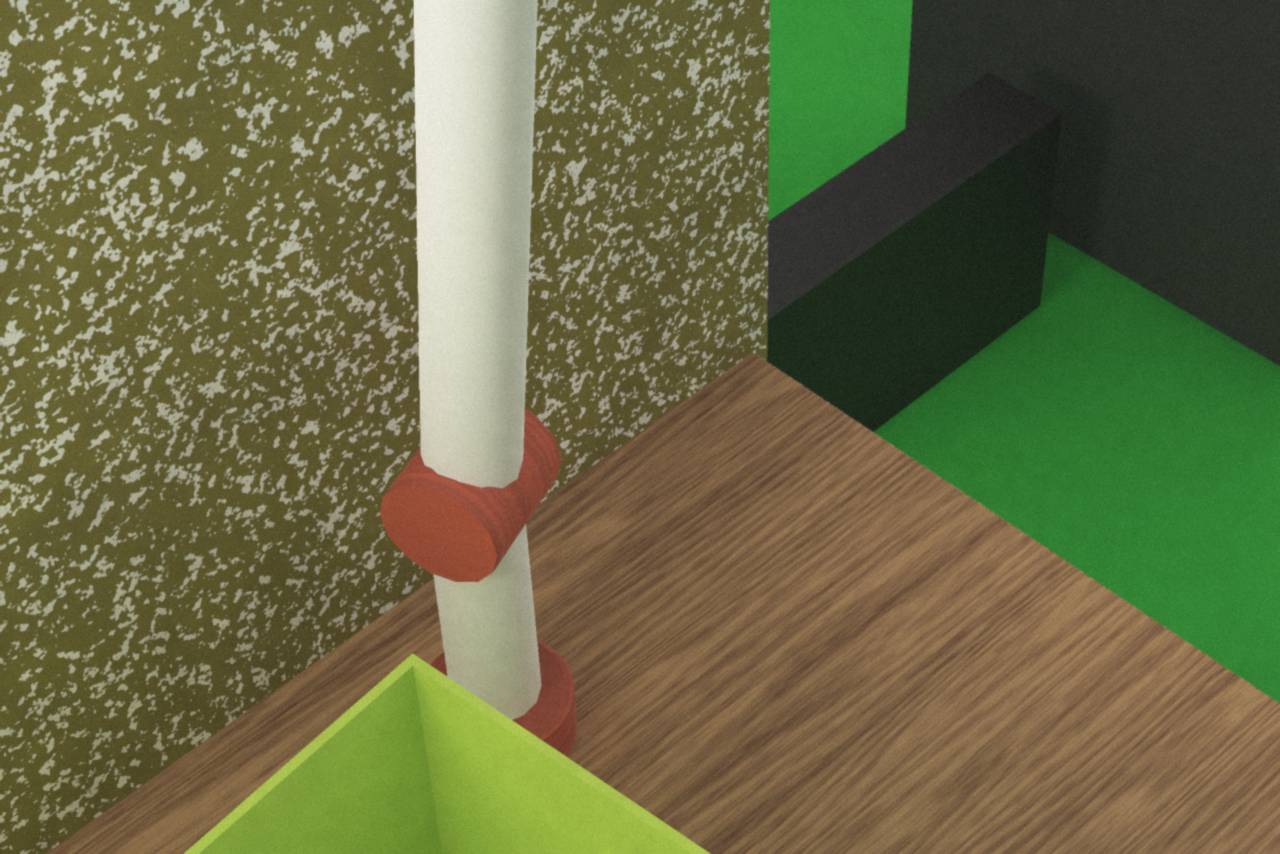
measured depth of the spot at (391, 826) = 103.5 centimeters
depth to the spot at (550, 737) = 113.7 centimeters
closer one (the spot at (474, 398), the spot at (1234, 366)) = the spot at (474, 398)
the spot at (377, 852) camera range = 103.6 centimeters
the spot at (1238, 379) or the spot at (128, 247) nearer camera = the spot at (128, 247)
